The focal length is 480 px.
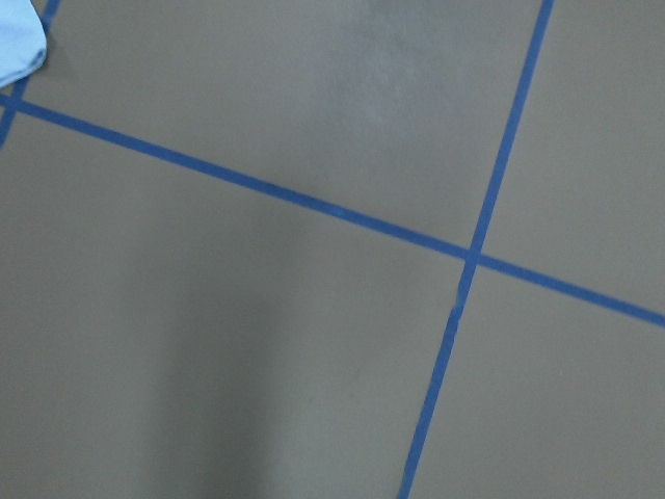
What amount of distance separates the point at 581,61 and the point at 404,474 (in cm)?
38.8

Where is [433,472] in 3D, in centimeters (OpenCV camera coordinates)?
(8.2, 18.3, 39.2)

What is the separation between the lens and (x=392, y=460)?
0.391m

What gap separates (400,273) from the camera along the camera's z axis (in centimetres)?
40.3

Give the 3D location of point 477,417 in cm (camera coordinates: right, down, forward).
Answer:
(11.9, 14.0, 39.8)

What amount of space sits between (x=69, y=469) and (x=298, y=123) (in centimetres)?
33.3

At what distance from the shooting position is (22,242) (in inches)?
15.19

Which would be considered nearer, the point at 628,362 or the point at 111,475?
the point at 111,475

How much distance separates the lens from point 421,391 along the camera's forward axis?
396 mm

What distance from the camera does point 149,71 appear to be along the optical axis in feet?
1.322

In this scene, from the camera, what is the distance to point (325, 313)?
0.397 metres

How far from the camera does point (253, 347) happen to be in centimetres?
39.1

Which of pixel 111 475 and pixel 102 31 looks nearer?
pixel 111 475

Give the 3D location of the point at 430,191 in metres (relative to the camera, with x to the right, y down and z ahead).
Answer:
(0.083, -0.048, 0.409)

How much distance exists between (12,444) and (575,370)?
0.459 m

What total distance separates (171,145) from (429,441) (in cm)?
32.4

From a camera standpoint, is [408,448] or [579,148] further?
[579,148]

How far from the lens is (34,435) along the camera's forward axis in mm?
375

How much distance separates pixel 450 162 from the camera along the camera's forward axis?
0.412 metres

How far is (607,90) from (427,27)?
17.0 centimetres

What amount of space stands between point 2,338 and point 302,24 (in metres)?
0.356
